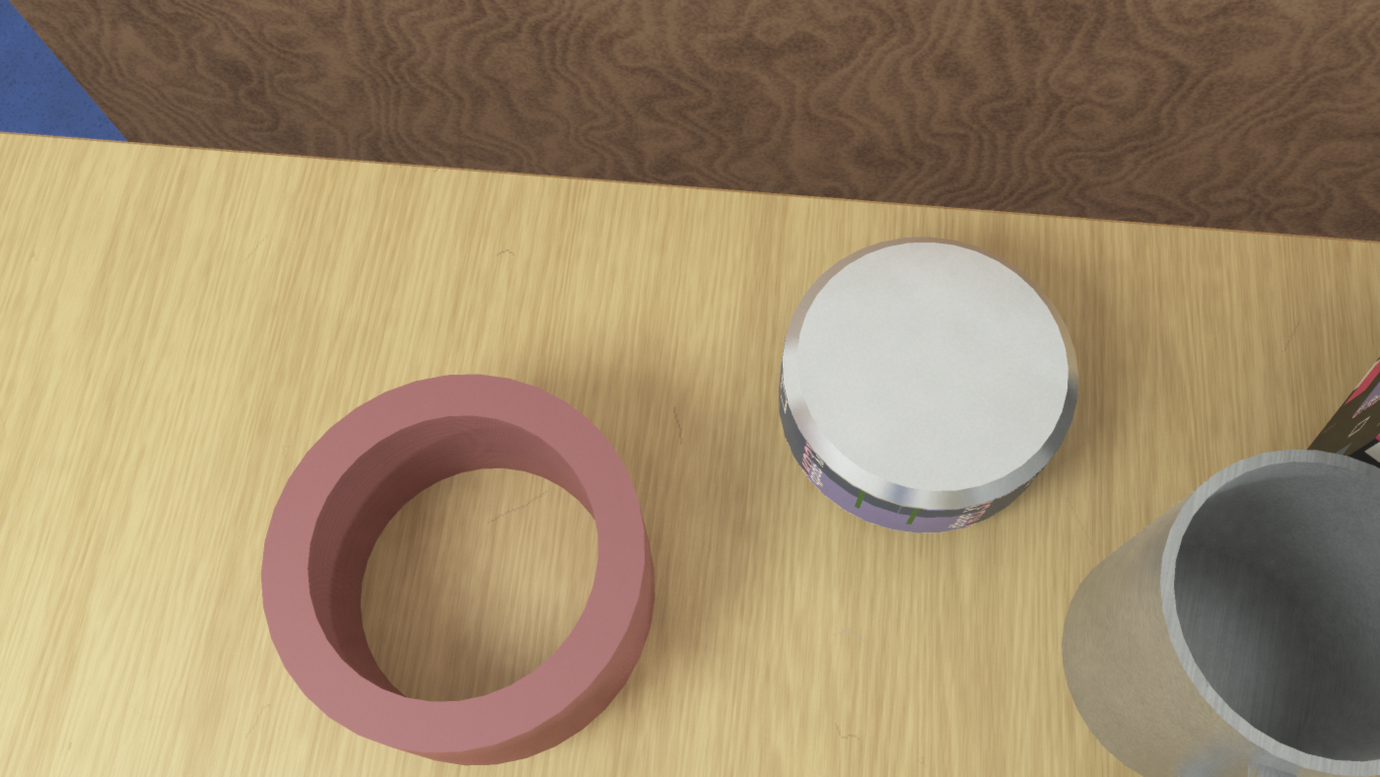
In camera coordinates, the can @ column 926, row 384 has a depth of 336 mm.
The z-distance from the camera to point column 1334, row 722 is 312 mm.
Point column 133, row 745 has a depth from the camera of 340 mm.
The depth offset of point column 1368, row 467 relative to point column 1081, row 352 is -102 mm.
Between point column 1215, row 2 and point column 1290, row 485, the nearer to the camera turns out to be point column 1290, row 485.
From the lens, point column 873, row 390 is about 336 mm away.
